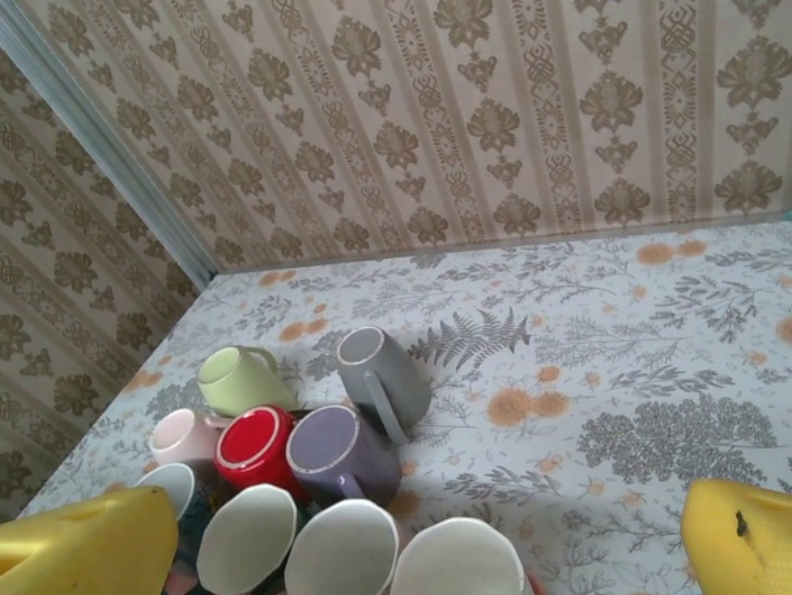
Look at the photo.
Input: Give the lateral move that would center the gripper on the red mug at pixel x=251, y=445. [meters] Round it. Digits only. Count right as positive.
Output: -0.16
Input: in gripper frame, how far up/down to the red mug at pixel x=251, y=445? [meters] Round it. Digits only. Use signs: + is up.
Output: -0.25
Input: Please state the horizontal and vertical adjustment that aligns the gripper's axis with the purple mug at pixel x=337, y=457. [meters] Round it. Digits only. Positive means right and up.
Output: [-0.07, -0.23]
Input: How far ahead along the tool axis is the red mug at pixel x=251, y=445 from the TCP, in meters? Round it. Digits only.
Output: 0.32
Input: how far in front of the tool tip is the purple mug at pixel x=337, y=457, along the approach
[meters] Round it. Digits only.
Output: 0.28
